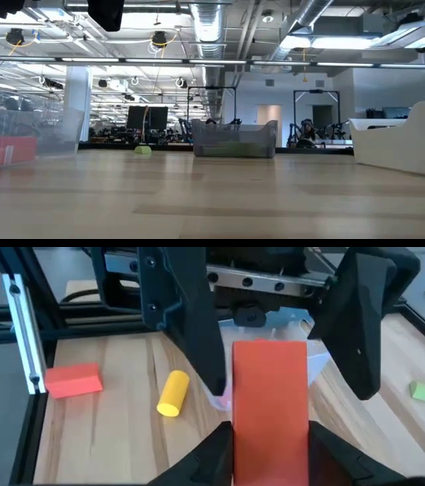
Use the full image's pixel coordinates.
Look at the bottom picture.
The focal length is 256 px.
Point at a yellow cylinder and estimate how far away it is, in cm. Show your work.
Pixel: (173, 393)
Edges: (162, 389), (185, 397)
Span in pixels = sqrt((185 - 162)^2 + (397 - 389)^2) = 24 px
Physical span: about 3.1 cm
Depth = focal length * physical span / span in pixels = 256 * 3.1 / 24 = 33.1 cm
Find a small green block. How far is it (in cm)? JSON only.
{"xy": [422, 390], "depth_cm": 43.6}
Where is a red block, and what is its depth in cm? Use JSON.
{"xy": [271, 416], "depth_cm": 9.9}
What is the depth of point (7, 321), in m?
0.397
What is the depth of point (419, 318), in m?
0.577
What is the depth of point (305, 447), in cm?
9.6
